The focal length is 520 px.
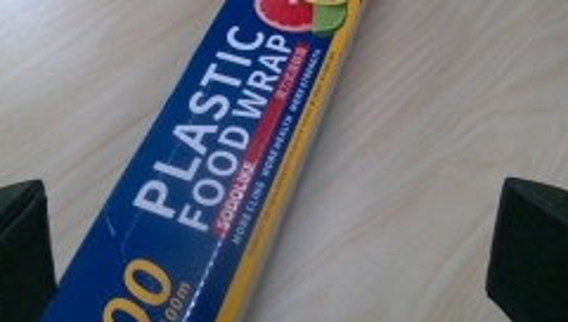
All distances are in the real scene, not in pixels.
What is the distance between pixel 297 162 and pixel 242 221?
30mm

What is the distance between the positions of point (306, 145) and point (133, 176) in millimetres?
59

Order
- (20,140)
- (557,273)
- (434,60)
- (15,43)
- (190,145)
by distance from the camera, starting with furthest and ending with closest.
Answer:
(434,60) > (15,43) > (20,140) > (190,145) > (557,273)

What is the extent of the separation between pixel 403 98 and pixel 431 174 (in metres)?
0.042

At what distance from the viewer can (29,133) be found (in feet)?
0.723

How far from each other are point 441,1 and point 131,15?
0.550ft

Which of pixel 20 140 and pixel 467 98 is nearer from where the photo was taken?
pixel 20 140

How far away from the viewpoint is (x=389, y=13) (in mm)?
284

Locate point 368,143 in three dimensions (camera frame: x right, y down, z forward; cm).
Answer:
(3.7, -0.8, 24.0)

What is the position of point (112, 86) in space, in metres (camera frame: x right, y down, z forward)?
(-0.082, -0.036, 0.238)

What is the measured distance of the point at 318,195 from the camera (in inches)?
8.79

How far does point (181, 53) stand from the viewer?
25.3cm

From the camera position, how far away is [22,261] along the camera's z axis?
7.9 centimetres

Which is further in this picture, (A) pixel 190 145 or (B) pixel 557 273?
(A) pixel 190 145

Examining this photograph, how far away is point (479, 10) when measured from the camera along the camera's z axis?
0.294 meters

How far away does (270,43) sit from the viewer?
192mm

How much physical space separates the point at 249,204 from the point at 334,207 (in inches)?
2.79

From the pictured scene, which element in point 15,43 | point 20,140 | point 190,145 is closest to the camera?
point 190,145

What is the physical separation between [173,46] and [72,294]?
0.497 feet

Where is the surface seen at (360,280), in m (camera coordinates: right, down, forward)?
(0.030, 0.047, 0.207)

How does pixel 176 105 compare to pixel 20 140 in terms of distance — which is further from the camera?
pixel 20 140

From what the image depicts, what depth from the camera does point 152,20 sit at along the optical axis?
261 millimetres

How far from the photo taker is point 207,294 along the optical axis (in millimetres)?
143
